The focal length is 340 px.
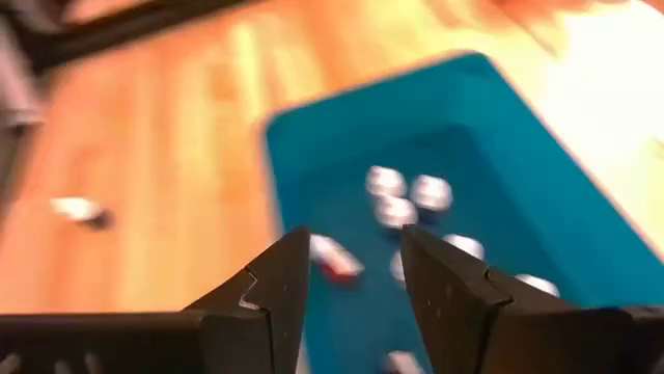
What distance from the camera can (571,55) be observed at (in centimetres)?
32.7

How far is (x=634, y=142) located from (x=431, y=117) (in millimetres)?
159

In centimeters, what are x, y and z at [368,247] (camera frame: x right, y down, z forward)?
(3.0, 4.7, 25.9)

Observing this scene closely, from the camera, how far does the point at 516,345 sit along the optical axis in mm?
53

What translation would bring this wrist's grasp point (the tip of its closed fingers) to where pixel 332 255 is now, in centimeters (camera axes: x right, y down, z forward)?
(-0.8, 3.1, 13.3)

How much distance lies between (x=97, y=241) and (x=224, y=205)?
12.7cm

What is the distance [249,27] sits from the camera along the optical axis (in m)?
0.46

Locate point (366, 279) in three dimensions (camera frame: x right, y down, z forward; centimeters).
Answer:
(2.7, 6.8, 24.6)

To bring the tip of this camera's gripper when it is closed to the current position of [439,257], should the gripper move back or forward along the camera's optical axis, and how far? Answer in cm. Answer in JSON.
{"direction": "back", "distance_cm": 2.9}

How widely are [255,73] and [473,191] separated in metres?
0.28

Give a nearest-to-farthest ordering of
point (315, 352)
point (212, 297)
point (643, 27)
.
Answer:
point (212, 297) → point (315, 352) → point (643, 27)

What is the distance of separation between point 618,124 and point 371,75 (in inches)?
8.81

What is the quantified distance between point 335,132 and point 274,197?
0.10m

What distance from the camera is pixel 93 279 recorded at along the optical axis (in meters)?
0.29

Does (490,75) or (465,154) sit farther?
(465,154)

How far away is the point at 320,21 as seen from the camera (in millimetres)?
434

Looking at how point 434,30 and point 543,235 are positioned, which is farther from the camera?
point 434,30

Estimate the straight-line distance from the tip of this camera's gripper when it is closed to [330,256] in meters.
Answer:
0.14

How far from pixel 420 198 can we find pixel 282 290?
7.44 inches

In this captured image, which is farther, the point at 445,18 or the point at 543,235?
the point at 445,18

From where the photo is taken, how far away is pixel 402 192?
0.914ft

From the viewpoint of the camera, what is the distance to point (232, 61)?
0.42 metres

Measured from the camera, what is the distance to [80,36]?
49.5 centimetres

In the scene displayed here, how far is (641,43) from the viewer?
319mm

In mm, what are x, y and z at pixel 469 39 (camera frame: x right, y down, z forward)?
(152, -159, 364)

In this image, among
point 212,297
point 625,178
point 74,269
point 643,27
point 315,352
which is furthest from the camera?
point 643,27

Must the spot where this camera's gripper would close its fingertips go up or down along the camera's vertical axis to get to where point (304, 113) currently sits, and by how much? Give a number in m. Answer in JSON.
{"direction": "up", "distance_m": 0.076}
